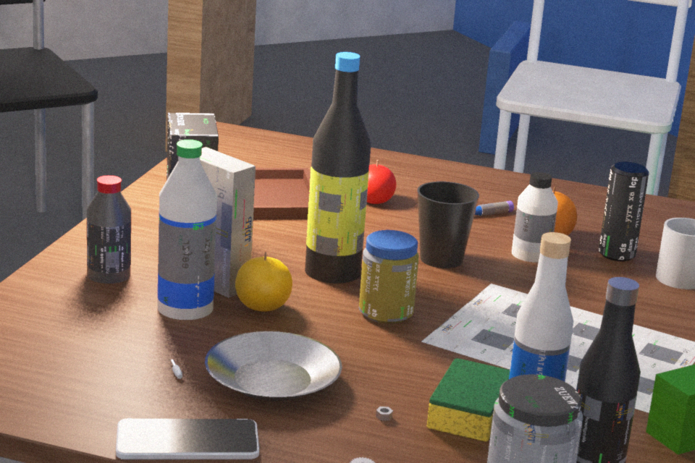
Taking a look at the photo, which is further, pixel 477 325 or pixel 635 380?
pixel 477 325

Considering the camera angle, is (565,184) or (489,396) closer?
(489,396)

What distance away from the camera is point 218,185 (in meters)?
1.78

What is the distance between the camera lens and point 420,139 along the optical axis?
15.351 ft

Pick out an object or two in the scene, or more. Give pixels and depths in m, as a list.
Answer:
- phone [187,439]: 1.492 m

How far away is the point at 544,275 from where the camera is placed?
1.49m

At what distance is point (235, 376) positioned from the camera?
163.2 centimetres

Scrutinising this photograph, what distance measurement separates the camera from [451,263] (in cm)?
195.8

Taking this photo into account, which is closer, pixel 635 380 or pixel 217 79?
pixel 635 380

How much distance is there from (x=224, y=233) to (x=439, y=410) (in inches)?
16.03

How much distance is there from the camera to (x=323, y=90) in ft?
16.74

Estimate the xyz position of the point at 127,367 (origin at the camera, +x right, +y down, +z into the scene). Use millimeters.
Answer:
(-253, 157, 1641)

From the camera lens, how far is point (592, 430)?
1.42m

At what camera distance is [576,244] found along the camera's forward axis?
2068 mm

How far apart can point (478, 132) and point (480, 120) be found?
0.13 m

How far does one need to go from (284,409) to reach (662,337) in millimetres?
524

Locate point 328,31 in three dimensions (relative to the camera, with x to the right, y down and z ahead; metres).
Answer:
(-0.077, -0.802, 5.725)

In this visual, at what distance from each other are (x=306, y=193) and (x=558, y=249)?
0.76 meters
